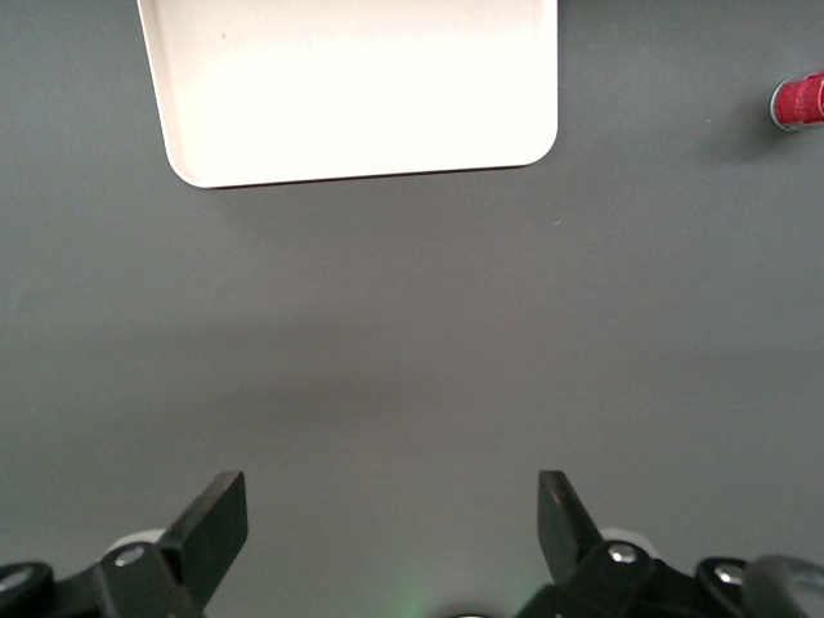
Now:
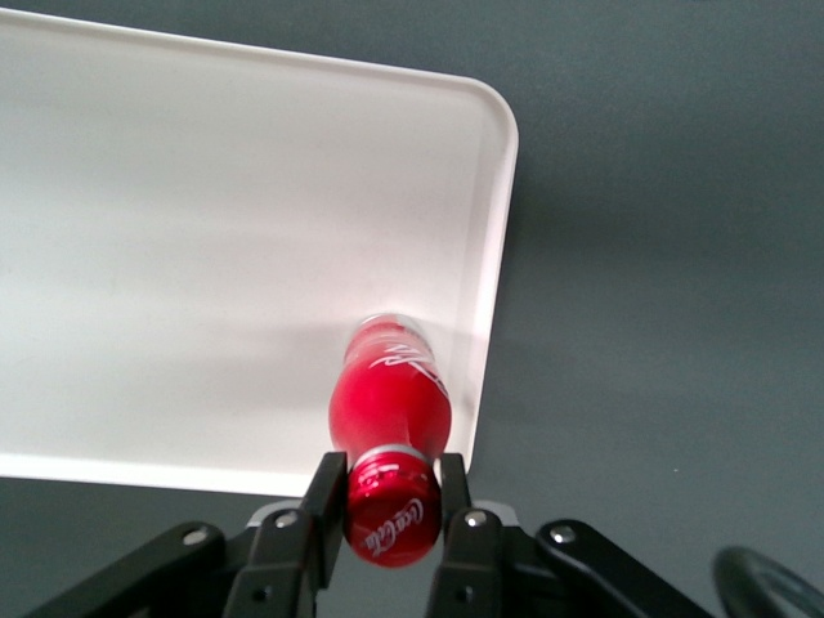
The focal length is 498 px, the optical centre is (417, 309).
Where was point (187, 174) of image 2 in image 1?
out of view
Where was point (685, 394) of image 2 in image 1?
[704, 49]
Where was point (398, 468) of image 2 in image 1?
out of view
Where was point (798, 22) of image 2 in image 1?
out of view
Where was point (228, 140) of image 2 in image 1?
out of view
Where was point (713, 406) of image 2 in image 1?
[727, 55]
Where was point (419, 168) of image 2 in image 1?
out of view
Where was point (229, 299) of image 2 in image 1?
[381, 30]
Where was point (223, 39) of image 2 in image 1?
out of view
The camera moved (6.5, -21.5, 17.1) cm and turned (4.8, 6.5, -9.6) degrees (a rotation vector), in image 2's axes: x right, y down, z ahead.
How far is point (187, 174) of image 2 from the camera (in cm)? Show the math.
Same point in image 1: out of view, so can't triangulate
Estimated depth ≈ 27.5 cm
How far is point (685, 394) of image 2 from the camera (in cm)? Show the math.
Same point in image 1: (704, 49)
Lens distortion: small
Corrected for the turn = (704, 49) rotated by (-4.8, -6.5, 9.6) degrees = (657, 155)
Parallax in y = 155 - 394 = -239 px
Pixels from centre = 155 - 309 = -154 px
Depth = (focal length * move down - pixels from centre * move ahead) / parallax = (498 * (-21.5) - (-154) * 17.1) / (-239) = (-10707 - (-2633.4)) / (-239) = -8073.6 / (-239) = 33.8 cm
